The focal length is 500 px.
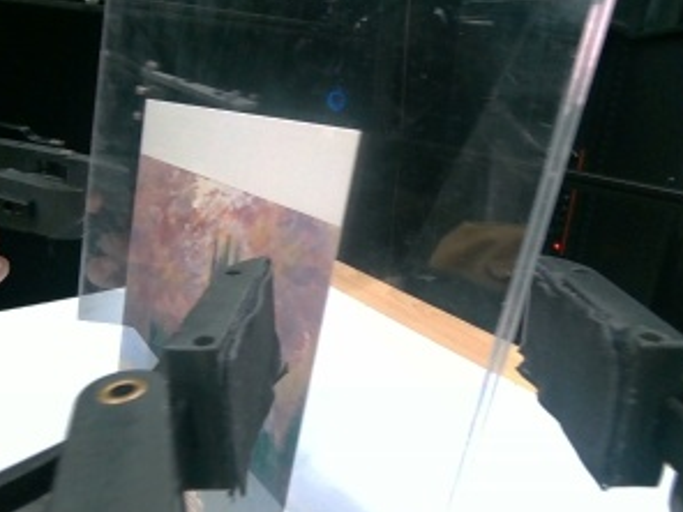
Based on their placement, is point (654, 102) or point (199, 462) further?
point (654, 102)

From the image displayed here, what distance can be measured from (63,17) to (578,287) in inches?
47.93

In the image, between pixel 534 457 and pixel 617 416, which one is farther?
pixel 534 457

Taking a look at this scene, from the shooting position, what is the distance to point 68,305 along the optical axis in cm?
53.7

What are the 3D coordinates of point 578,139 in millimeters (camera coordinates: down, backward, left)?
(-438, -1860, -890)

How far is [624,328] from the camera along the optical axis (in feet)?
0.24

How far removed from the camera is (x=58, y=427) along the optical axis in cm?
36.2

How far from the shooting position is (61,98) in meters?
1.09

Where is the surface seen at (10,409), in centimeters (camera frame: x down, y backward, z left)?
(11.5, -37.6, 24.7)

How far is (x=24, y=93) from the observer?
41.82 inches

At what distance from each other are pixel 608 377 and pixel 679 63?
5.728ft

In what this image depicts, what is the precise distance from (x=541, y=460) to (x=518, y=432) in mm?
31

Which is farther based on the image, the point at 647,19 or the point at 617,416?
the point at 647,19

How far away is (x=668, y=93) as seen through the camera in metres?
1.47

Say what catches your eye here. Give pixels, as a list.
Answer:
- painting (241, 243)

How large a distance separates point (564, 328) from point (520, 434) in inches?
13.30

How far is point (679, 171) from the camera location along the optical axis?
4.633 feet

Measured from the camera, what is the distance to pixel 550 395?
0.09m
